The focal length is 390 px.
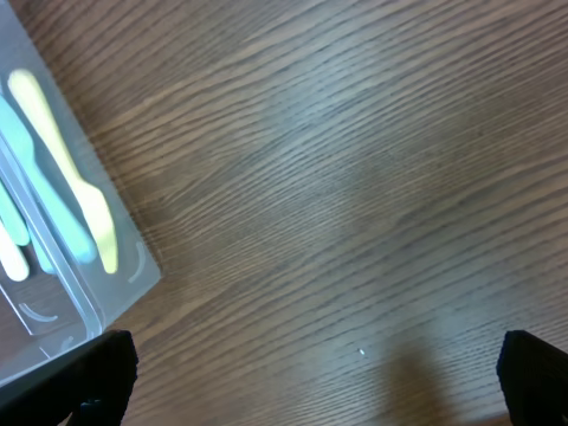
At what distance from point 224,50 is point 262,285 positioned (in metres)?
0.185

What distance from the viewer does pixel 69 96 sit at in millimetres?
322

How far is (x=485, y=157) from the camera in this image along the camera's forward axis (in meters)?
0.258

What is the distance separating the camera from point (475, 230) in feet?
0.884

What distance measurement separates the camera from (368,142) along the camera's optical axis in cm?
27.4

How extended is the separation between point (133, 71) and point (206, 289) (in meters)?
0.184

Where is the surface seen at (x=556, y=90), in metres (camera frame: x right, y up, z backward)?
(0.180, 0.081, -0.239)

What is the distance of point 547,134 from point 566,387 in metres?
0.235

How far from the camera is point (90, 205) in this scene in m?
0.331

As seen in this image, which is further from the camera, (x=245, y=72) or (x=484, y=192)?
(x=245, y=72)

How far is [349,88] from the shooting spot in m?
0.270

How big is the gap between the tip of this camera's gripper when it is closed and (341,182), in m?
0.202

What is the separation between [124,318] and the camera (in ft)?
1.174

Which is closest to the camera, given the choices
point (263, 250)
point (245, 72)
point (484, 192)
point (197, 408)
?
point (484, 192)

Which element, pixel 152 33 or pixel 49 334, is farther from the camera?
pixel 49 334

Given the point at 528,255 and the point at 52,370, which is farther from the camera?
the point at 528,255

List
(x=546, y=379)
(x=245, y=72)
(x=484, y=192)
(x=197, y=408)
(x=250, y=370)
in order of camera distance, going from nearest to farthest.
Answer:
1. (x=546, y=379)
2. (x=484, y=192)
3. (x=245, y=72)
4. (x=250, y=370)
5. (x=197, y=408)

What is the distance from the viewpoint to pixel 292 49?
273 mm

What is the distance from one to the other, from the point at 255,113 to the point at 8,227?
0.803 feet

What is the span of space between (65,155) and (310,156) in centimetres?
20.4

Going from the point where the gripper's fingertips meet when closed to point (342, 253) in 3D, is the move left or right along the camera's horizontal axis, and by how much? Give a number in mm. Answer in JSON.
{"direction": "right", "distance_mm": 39}

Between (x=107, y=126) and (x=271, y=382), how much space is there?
25.6 centimetres

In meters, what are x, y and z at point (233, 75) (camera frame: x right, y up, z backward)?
(-0.037, 0.102, -0.287)

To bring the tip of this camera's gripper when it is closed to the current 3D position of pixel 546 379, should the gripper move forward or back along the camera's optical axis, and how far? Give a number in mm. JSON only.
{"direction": "back", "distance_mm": 22}

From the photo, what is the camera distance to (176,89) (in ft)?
0.984

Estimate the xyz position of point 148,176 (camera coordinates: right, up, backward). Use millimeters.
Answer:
(-110, 29, -321)

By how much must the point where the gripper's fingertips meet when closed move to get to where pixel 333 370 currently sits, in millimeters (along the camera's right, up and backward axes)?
(35, -98, -225)
